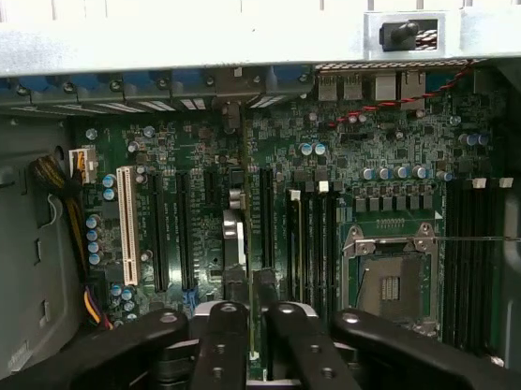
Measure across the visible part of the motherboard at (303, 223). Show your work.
True span ≈ 31.5 cm
Opposite edges: (89, 254), (498, 195)
Apparent span = √((498 - 89)² + (254 - 195)²) = 413 px
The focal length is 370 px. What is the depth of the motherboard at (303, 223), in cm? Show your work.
Distance from the camera = focal length × true span / apparent span = 370 × 31.5 / 413 = 28.2 cm
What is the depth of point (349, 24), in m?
0.121
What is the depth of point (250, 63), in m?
0.122
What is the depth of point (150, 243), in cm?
27.8
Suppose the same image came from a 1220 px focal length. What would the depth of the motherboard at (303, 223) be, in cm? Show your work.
Distance from the camera = focal length × true span / apparent span = 1220 × 31.5 / 413 = 93.1 cm
